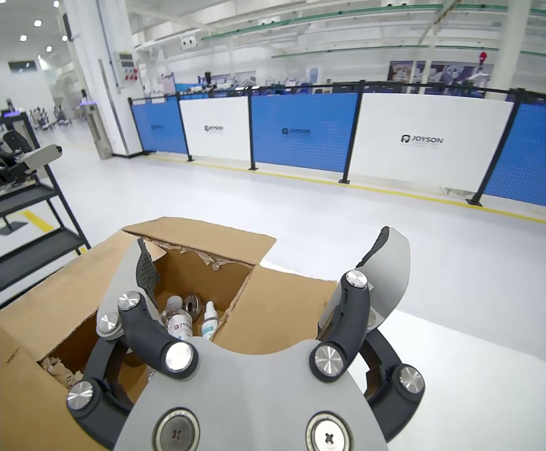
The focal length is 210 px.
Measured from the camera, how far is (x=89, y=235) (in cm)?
184.0

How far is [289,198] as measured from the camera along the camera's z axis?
2.352 metres

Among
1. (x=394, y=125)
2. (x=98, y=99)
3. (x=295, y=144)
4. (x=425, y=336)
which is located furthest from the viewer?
(x=98, y=99)

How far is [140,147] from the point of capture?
4350 millimetres

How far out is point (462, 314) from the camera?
1070mm

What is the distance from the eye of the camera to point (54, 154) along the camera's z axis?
0.406 metres

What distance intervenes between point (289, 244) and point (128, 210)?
1793 millimetres

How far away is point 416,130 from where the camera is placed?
2.150 meters

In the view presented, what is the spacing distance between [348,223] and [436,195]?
1465 mm

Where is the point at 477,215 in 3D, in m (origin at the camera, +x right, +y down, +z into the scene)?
(2.280, -0.063, 1.963)

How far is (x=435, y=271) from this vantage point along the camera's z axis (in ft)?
4.459

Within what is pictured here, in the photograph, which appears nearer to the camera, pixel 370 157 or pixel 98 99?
pixel 370 157

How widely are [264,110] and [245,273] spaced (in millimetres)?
2974

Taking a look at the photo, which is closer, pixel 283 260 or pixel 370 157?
pixel 283 260

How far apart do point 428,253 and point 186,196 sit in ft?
8.138

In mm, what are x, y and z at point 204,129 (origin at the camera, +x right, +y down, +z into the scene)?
(-960, -1527, 3427)

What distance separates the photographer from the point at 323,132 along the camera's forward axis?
8.604 ft

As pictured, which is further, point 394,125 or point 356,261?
point 394,125

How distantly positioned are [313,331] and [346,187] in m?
2.648

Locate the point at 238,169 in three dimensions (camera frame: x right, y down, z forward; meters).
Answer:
(-0.385, -0.802, 3.264)

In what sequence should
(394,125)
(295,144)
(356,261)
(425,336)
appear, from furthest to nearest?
(295,144)
(394,125)
(356,261)
(425,336)

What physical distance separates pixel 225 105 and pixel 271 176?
1291 mm

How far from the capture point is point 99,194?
262.2 cm
